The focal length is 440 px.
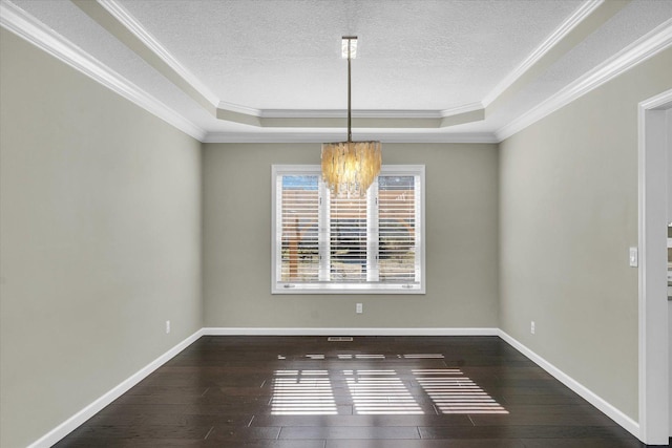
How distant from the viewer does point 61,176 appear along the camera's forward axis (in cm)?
292

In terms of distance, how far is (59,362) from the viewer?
2.89 meters

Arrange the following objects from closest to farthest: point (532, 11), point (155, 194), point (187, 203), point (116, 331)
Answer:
point (532, 11) → point (116, 331) → point (155, 194) → point (187, 203)

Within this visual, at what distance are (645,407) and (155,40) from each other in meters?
4.29

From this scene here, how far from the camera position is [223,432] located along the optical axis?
10.0 feet

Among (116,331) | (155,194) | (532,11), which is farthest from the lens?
(155,194)

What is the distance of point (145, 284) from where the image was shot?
414cm

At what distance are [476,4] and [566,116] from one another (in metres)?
1.71

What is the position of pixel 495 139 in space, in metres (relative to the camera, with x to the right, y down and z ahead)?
(2.09, -1.12, 5.75)

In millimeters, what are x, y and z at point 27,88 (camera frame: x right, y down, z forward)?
(-1852, -814, 2623)

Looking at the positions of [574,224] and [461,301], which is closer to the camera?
[574,224]

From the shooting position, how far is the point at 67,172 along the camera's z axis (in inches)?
118

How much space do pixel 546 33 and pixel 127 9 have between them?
113 inches

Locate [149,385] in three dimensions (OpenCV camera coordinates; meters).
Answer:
(-1.68, 1.46, 3.94)

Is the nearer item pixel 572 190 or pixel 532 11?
pixel 532 11

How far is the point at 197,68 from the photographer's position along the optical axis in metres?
3.88

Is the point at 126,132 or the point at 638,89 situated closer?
the point at 638,89

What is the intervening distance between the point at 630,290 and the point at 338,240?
348 cm

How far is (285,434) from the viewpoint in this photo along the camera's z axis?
9.92 feet

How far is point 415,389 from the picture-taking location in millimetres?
3840

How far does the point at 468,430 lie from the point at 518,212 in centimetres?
283

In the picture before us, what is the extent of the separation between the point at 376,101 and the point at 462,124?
110cm

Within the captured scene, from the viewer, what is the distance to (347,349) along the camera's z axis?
5.07 meters
